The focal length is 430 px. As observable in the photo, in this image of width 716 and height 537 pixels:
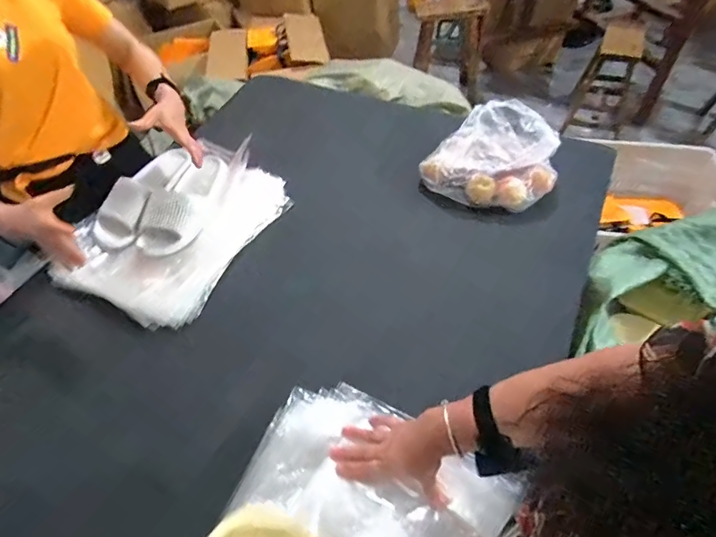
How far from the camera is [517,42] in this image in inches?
92.26

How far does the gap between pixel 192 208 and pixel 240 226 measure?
10.4cm

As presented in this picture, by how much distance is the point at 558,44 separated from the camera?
2.24m

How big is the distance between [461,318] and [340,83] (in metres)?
0.95

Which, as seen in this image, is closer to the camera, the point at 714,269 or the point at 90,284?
the point at 90,284

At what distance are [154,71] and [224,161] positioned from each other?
225 mm

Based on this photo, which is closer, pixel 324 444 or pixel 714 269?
pixel 324 444

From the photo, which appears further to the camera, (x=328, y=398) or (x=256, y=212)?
(x=256, y=212)

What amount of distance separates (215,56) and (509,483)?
7.300 feet

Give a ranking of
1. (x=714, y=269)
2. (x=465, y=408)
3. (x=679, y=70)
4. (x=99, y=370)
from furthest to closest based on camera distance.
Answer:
(x=679, y=70) > (x=714, y=269) > (x=99, y=370) > (x=465, y=408)

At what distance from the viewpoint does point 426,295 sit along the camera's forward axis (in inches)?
42.19

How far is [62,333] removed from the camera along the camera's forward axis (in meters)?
0.78

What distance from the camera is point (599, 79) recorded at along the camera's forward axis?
6.781 feet

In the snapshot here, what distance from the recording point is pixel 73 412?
763mm

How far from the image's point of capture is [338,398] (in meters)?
0.66

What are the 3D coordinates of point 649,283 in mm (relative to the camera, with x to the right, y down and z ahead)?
(732, 37, 1072)

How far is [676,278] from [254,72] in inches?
77.66

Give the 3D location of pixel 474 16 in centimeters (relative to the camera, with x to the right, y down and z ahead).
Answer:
(55.4, -119.9, 202.8)

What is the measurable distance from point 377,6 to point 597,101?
135.6 centimetres

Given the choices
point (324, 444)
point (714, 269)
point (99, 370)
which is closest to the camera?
point (324, 444)

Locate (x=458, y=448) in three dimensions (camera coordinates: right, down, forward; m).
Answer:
(0.115, 0.206, 0.491)

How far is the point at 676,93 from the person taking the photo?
2184mm

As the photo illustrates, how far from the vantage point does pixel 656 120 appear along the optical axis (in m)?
2.09
